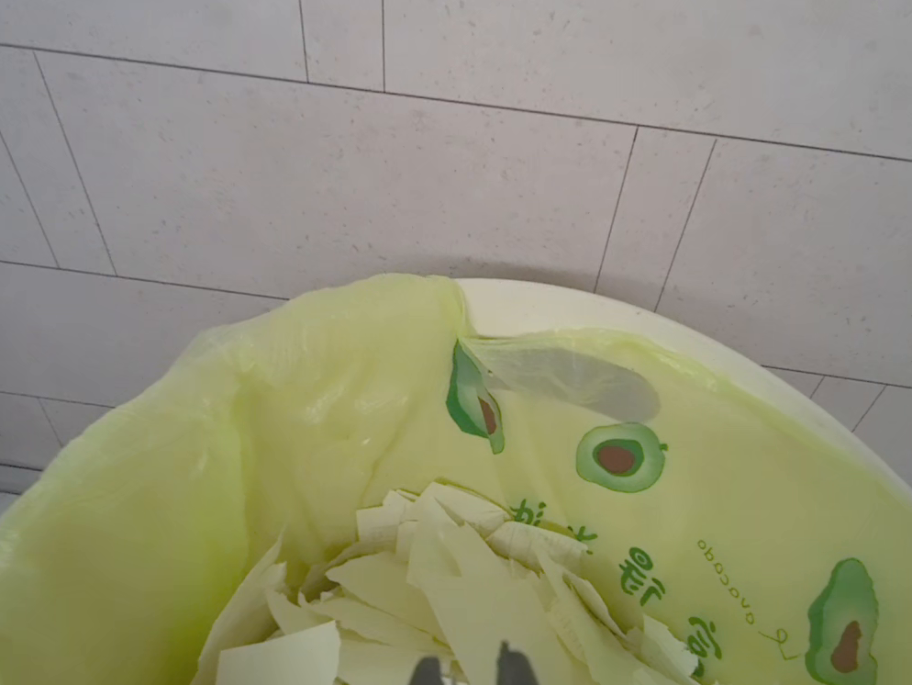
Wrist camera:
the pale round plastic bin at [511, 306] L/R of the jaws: Right.
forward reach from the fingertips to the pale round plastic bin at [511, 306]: 16.5 centimeters.
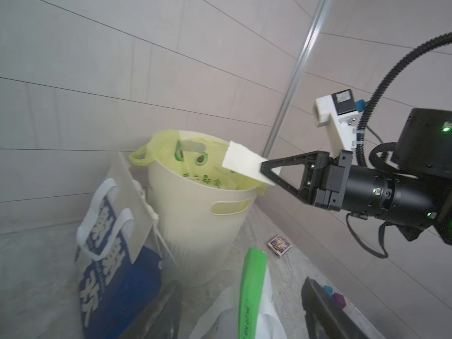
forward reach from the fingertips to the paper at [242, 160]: 20.3 centimeters.
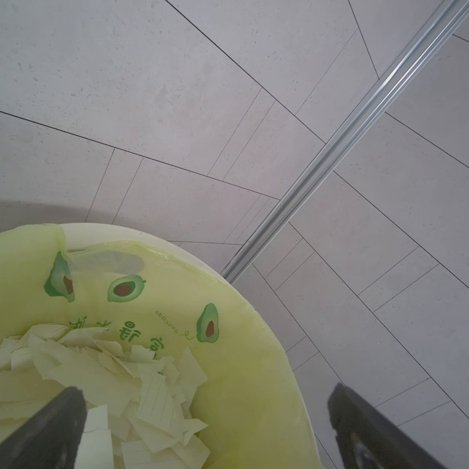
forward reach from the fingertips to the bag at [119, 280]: 15.5 centimeters.
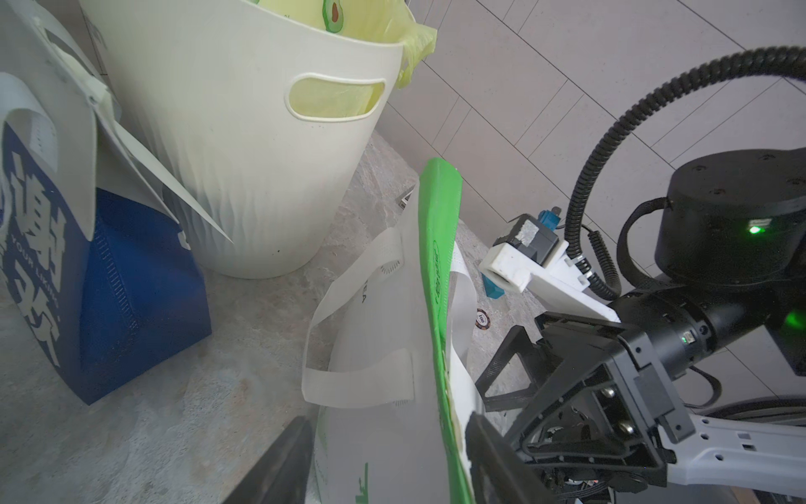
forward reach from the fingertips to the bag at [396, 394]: 4.5 centimeters.
